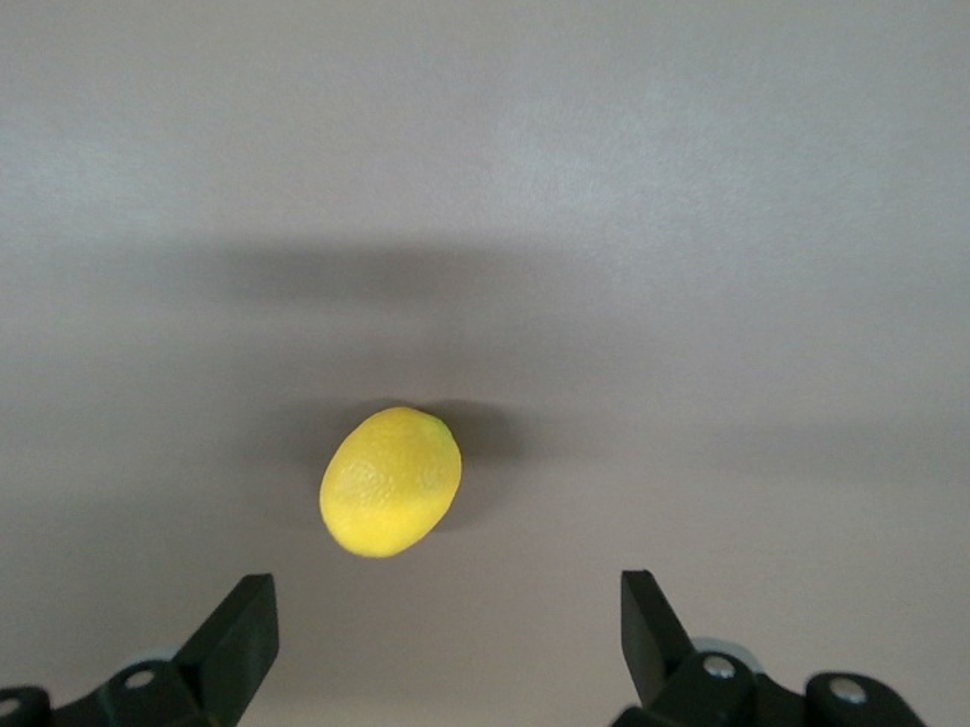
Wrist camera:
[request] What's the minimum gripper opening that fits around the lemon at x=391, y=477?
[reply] Width-wise, the lemon at x=391, y=477 comes in at 0.071 m.
